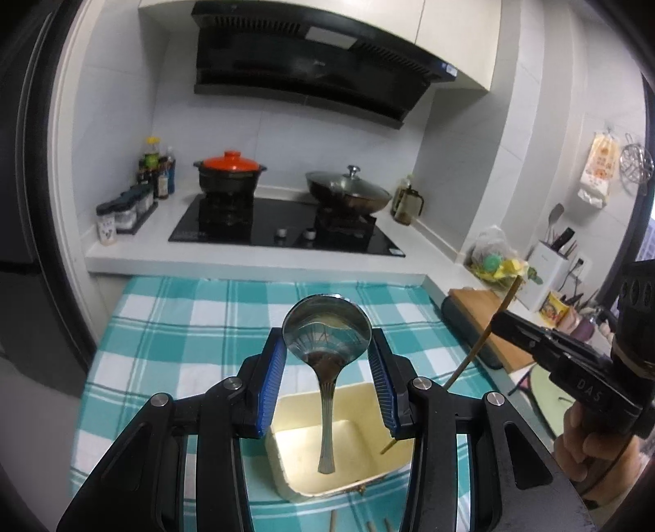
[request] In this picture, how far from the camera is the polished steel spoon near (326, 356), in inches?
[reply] Depth: 4in.
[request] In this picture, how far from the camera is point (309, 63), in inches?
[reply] Depth: 26in.
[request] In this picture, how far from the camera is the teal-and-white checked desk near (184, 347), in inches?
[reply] Depth: 16in.
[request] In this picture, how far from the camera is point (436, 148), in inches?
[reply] Depth: 40in.
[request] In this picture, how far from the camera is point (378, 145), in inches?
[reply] Depth: 43in.
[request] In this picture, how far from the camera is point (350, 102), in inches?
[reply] Depth: 34in.
